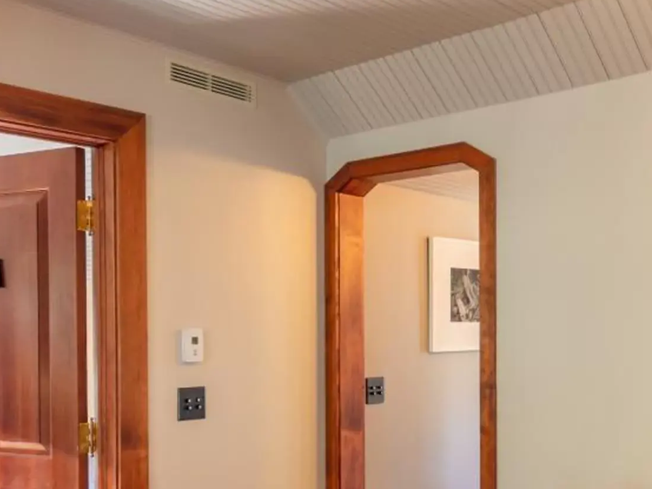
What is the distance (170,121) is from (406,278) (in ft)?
5.77

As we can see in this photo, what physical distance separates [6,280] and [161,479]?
2.87 ft

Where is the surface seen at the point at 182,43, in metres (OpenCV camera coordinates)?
(-0.47, -0.67, 3.18)

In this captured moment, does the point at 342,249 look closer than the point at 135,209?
No

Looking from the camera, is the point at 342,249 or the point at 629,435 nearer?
the point at 629,435

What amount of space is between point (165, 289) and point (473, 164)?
1.19 metres

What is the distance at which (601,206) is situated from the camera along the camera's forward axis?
2794mm

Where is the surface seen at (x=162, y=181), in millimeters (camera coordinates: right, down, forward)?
(-549, -201, 3144)

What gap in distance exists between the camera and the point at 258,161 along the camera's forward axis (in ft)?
11.4

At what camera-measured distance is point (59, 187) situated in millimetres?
3073

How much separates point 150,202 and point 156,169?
0.12 metres

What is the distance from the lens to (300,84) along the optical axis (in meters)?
3.57

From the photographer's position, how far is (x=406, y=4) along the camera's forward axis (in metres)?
2.72

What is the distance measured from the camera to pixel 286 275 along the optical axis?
3513mm

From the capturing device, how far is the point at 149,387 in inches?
118

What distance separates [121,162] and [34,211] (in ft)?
1.20

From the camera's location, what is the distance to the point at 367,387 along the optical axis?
4.12 meters

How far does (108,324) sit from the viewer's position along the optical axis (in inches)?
116

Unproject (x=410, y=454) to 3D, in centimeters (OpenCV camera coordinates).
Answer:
(45, 111, 441)

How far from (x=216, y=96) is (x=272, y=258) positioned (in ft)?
2.09

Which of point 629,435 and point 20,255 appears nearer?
point 629,435
